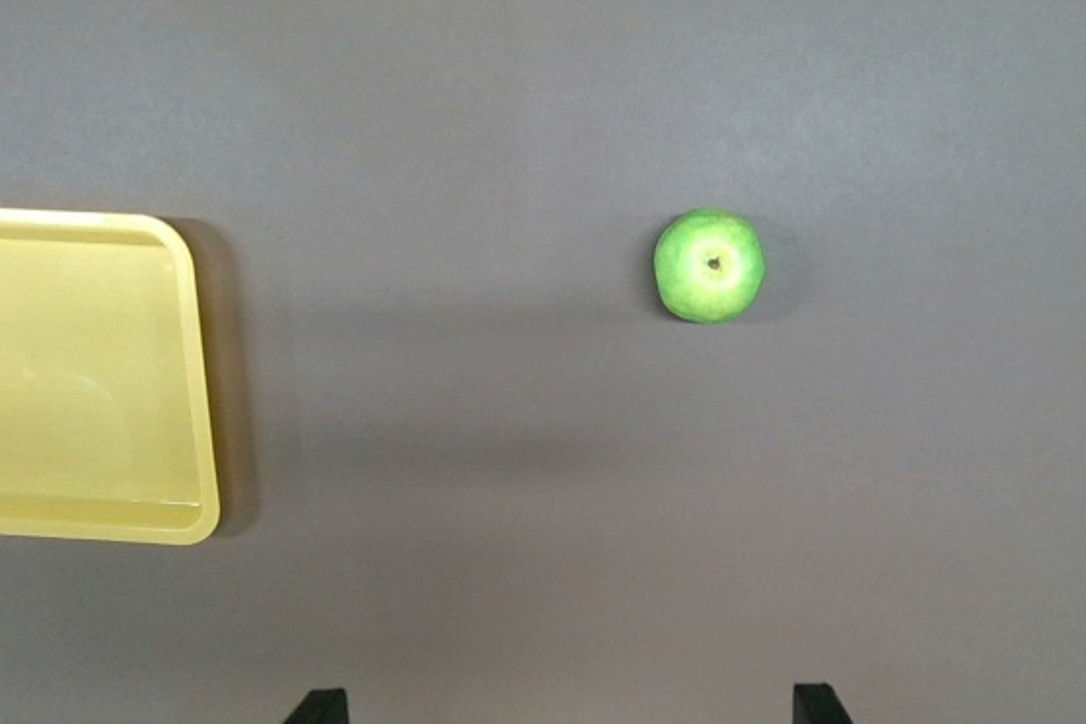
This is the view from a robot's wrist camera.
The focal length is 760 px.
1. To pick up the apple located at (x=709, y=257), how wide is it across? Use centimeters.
7.3 centimetres
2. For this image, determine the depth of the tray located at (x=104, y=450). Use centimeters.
62.6 centimetres
